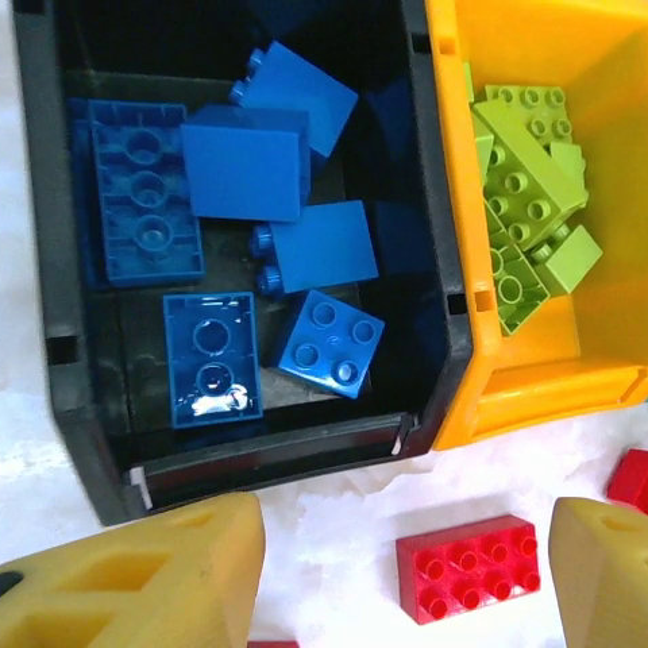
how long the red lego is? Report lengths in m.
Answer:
~0.064 meters
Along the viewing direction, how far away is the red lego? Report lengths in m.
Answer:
~0.232 meters
